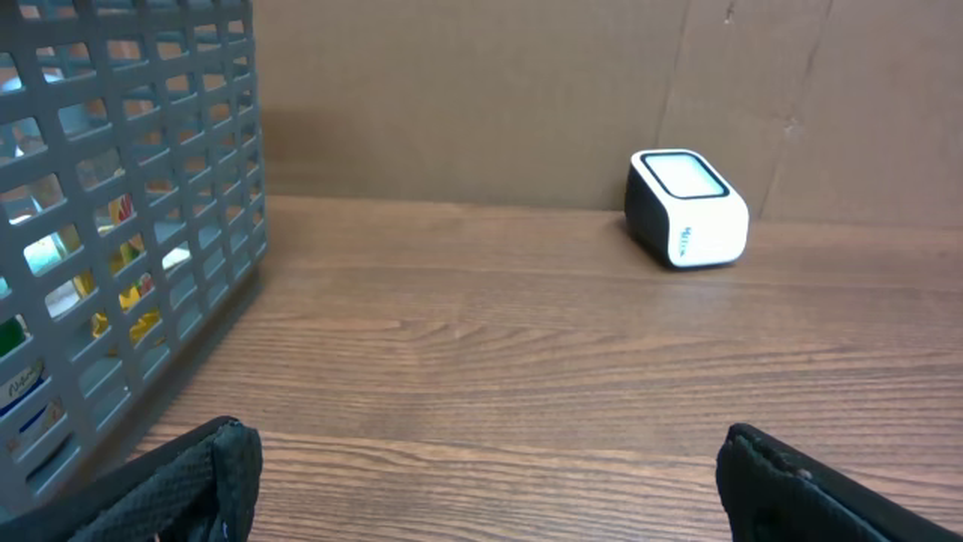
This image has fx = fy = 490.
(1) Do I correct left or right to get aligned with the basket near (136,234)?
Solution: Left
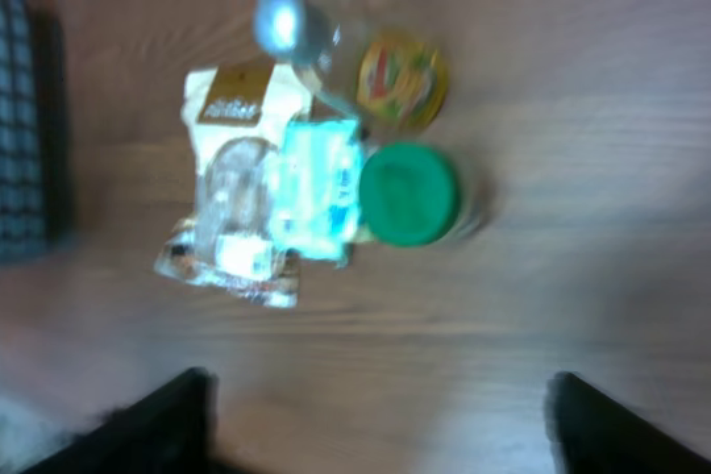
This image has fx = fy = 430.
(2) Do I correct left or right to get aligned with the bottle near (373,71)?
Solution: Left
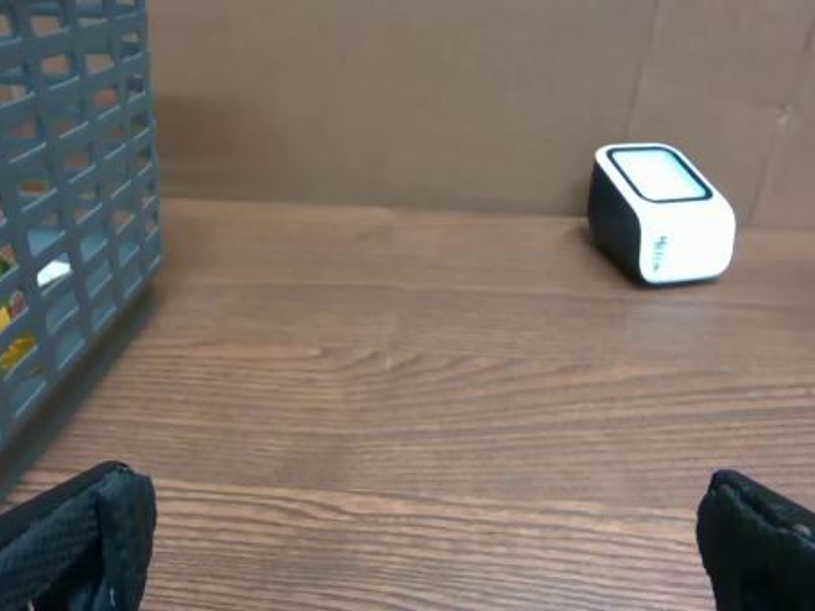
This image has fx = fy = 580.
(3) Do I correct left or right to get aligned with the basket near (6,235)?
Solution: Left
